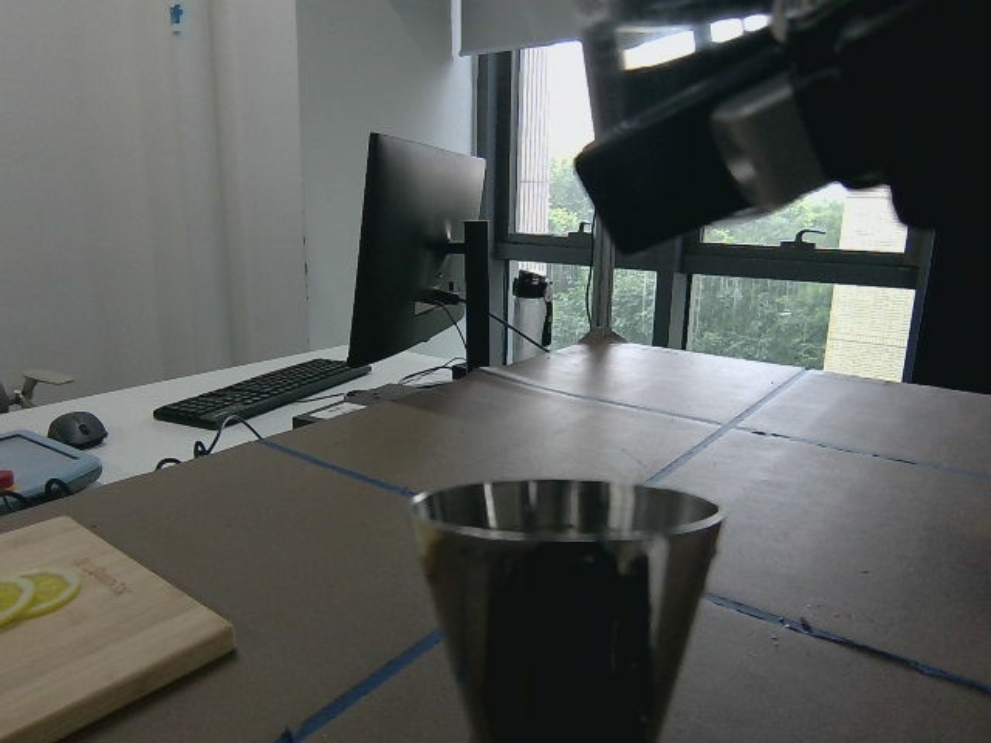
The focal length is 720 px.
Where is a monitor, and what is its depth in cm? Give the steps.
Position in the image: (421, 186)
Opposite edges: (408, 348), (427, 146)
Size in the image = √((427 - 408)² + (348 - 146)²) = 203 px
Physical size ≈ 31.2 cm
Distance = focal length × physical size / size in the image = 720 × 31.2 / 203 = 110.7 cm
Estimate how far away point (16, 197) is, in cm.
227.7
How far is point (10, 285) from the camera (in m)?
2.30
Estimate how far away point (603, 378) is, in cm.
112.7
